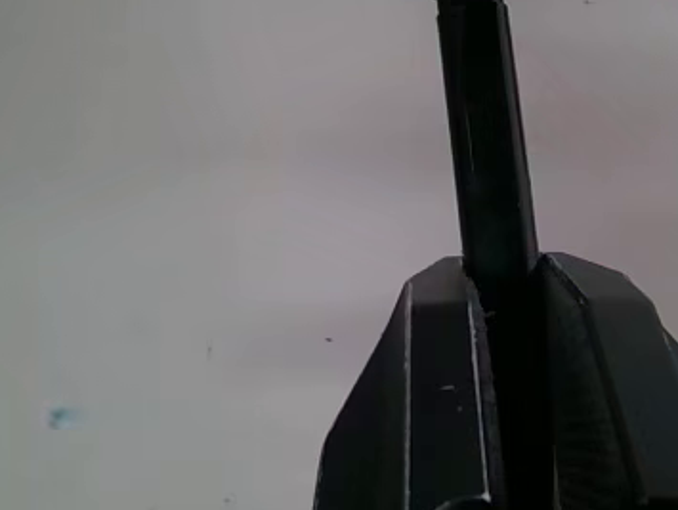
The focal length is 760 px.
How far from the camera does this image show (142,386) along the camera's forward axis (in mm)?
164

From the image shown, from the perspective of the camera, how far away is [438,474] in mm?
60

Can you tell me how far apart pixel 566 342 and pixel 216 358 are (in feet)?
0.346

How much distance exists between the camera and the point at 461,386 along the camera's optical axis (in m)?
0.068

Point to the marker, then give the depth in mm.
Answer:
(491, 153), 95 mm

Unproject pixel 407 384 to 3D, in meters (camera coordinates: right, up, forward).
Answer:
(0.006, -0.012, 0.068)

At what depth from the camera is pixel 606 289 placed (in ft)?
0.257

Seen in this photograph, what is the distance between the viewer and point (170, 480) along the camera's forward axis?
0.158 meters

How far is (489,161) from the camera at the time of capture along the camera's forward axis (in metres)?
0.095

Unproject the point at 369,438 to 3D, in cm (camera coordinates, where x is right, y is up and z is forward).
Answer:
(0.3, -1.6, 6.5)

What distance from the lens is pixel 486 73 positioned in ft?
0.318

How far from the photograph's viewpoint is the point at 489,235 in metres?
0.093
